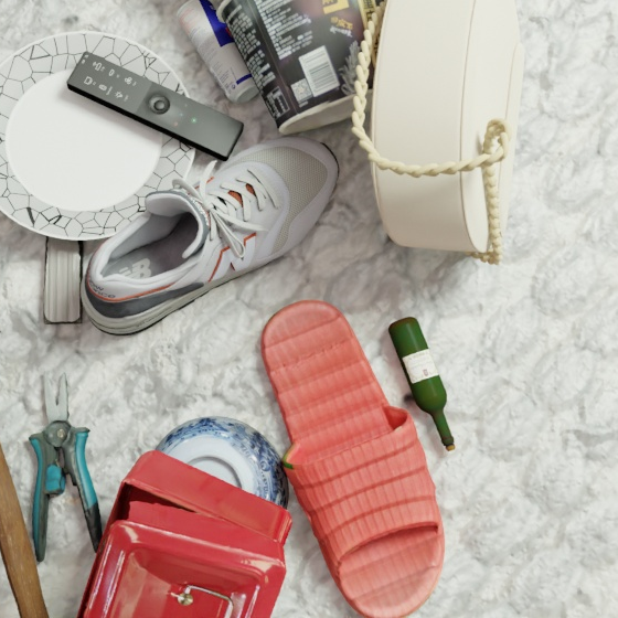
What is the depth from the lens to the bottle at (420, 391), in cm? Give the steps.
Edges: (401, 318), (450, 450)
Physical size across the line of sight ≈ 10.9 cm
Size in the image = √((450 - 401)² + (450 - 318)²) = 141 px
Focal length ≈ 1010 px
Depth = focal length × physical size / size in the image = 1010 × 10.9 / 141 = 78.1 cm
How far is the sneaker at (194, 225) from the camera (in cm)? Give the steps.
Edges: (81, 296), (336, 161)
Physical size across the line of sight ≈ 22.1 cm
Size in the image = √((336 - 81)² + (296 - 161)²) = 289 px
Depth = focal length × physical size / size in the image = 1010 × 22.1 / 289 = 77.2 cm
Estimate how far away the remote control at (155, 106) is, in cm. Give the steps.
Edges: (74, 67), (236, 143)
Physical size across the line of sight ≈ 14.9 cm
Size in the image = √((236 - 74)² + (143 - 67)²) = 179 px
Depth = focal length × physical size / size in the image = 1010 × 14.9 / 179 = 84.1 cm
